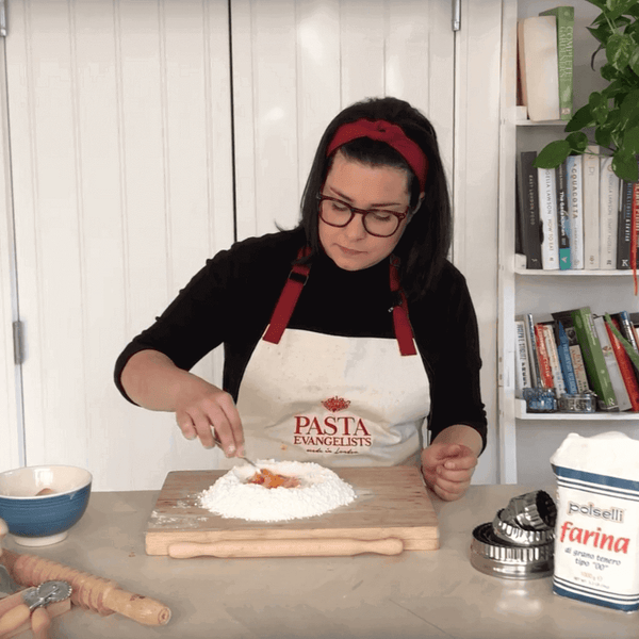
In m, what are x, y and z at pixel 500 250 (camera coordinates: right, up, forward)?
(0.60, 0.23, 2.47)

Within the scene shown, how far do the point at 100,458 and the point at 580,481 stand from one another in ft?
6.38

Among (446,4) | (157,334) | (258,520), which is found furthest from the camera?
(446,4)

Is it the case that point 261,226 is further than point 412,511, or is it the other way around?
point 261,226

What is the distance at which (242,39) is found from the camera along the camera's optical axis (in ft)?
7.87

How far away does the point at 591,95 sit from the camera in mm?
2180

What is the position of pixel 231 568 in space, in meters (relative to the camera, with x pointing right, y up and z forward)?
(-0.13, -0.36, 1.08)

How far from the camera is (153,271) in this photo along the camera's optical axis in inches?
97.8

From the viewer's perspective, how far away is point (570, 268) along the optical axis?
2381 millimetres

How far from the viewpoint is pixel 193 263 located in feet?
8.16

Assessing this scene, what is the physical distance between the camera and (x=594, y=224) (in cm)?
236

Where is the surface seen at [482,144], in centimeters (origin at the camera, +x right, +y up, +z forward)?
(54, 58, 244)

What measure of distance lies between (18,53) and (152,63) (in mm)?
435

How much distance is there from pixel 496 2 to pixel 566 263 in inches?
34.2

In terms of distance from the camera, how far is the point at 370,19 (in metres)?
2.40

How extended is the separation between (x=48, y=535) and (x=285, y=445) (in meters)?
0.64

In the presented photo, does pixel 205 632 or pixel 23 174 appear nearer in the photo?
pixel 205 632

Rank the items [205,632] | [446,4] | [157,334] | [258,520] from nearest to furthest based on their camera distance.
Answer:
[205,632]
[258,520]
[157,334]
[446,4]

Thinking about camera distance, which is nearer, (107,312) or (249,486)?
(249,486)

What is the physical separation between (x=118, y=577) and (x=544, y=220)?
179 cm

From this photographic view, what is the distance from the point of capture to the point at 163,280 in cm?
249

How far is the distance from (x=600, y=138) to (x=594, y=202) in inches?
8.5

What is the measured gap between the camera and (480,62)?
2.40 meters
